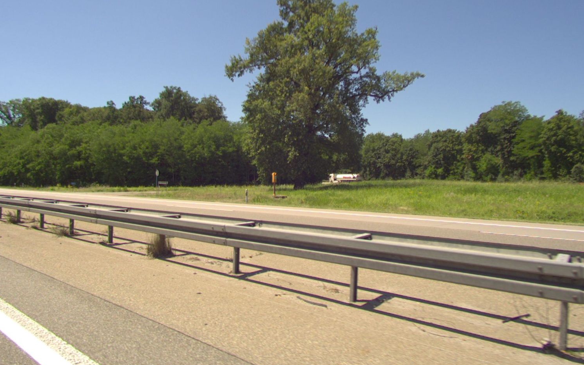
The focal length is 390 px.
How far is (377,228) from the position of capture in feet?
44.9

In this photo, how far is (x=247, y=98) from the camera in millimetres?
44297

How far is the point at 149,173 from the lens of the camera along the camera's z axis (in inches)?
3052

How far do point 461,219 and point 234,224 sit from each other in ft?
39.3

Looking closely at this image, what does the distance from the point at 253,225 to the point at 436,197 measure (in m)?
20.4

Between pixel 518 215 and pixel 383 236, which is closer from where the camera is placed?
pixel 383 236

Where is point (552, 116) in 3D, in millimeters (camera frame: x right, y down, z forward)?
(53021, -13086, 82670)

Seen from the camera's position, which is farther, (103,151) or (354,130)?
(103,151)

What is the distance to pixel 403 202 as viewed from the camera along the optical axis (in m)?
28.6

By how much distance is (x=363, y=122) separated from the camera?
156 ft

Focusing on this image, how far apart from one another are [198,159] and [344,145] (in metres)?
44.0

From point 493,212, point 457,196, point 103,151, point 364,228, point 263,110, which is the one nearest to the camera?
point 364,228

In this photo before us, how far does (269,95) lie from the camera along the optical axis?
46.8 m

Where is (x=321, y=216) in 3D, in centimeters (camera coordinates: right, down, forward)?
(138, 156, 1848)

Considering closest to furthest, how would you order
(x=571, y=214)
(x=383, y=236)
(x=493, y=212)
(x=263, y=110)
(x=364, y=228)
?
(x=383, y=236)
(x=364, y=228)
(x=571, y=214)
(x=493, y=212)
(x=263, y=110)

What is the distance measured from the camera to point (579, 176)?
78256 millimetres

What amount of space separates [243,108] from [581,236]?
36.6 m

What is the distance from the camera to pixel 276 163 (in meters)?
42.3

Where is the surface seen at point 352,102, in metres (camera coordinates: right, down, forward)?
(7.22, -9.32, 47.00)

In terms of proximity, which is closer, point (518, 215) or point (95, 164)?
point (518, 215)

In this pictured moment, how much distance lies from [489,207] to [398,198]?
6.95 meters

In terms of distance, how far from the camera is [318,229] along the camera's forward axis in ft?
40.3

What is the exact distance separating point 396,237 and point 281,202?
22.6 metres
